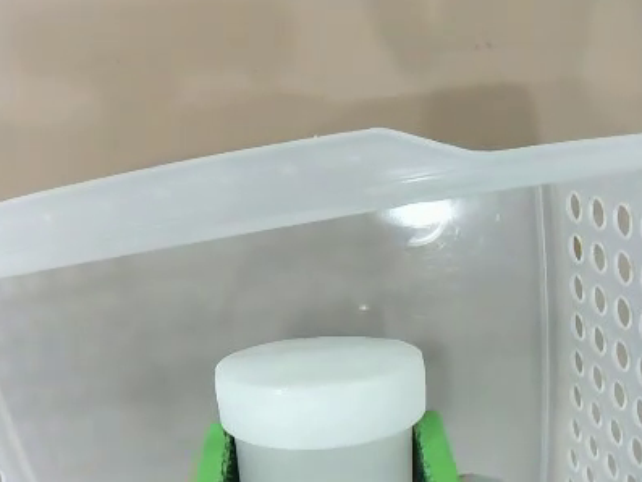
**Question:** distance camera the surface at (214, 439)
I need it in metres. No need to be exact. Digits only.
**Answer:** 0.13

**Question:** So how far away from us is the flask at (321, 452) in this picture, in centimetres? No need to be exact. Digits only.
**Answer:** 12

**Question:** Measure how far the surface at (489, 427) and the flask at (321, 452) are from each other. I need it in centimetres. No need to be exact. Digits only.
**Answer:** 8

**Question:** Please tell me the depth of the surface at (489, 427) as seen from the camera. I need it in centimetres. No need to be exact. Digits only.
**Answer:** 18

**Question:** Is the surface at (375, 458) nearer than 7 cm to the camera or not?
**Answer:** no

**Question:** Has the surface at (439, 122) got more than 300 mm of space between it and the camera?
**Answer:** no

